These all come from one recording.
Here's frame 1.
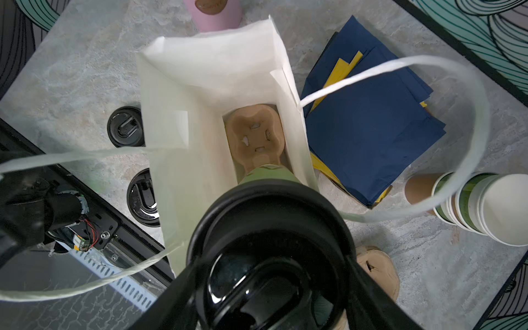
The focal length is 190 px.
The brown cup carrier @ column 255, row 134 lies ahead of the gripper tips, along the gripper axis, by 0.299m.
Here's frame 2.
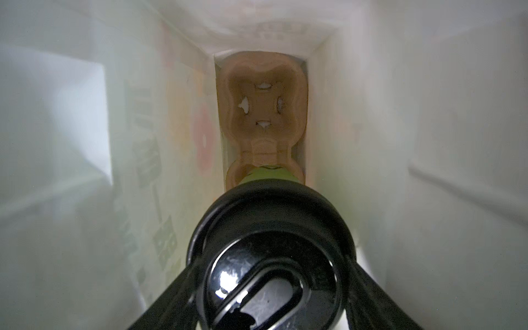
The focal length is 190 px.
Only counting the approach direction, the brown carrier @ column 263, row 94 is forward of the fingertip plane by 0.210m.
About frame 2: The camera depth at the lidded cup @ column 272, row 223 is 0.076m.
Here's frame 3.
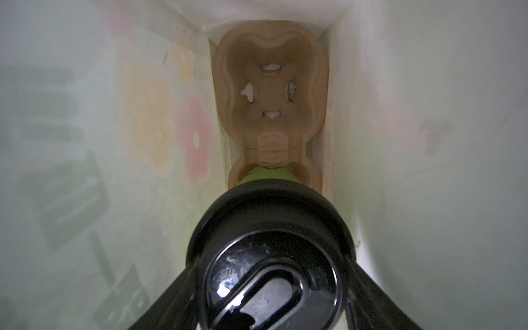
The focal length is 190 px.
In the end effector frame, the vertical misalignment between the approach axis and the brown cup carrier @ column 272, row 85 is 0.066m up.
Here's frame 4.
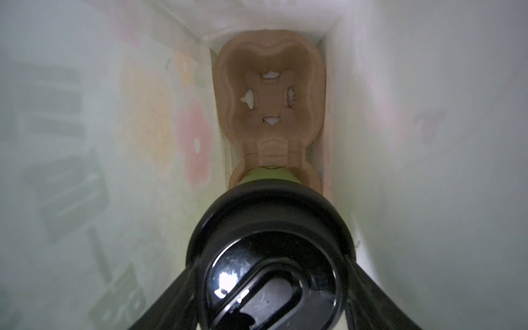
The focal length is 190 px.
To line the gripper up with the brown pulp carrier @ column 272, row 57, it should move 0.003m to the right and 0.092m up.
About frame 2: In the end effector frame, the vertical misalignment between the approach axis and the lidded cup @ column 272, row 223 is 0.033m up.
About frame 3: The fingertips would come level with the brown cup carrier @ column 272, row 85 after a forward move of 0.164m.
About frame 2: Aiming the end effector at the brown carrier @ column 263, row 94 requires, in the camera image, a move up.
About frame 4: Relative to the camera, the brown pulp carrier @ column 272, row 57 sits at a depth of 0.182m.
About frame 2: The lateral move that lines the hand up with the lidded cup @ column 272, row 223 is 0.001m to the right.
